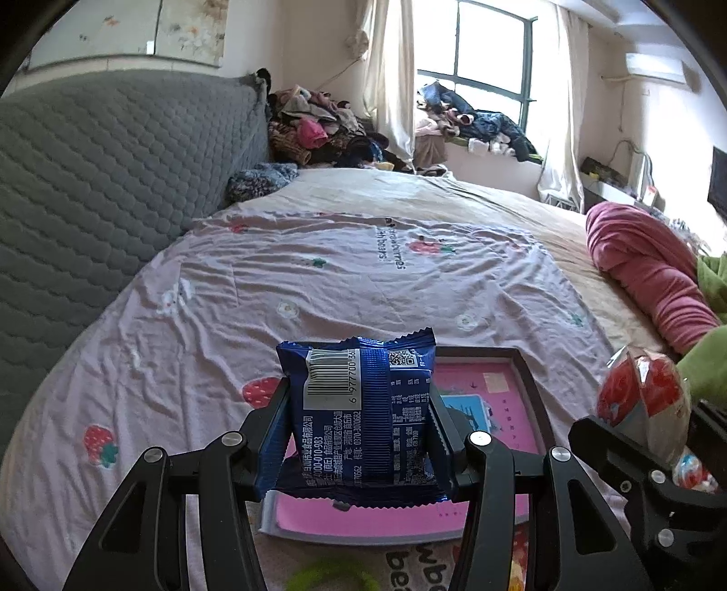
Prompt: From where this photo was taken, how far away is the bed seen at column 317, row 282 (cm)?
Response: 47.7 centimeters

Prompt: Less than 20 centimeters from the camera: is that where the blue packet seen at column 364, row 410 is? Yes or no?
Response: Yes

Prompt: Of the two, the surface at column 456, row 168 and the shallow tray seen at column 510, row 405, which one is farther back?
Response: The surface at column 456, row 168

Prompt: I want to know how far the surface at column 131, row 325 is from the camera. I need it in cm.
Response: 36.3 centimeters

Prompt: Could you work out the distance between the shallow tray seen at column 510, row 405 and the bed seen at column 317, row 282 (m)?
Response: 0.357 meters

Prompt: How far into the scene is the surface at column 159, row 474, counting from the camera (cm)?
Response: 5.3 centimeters

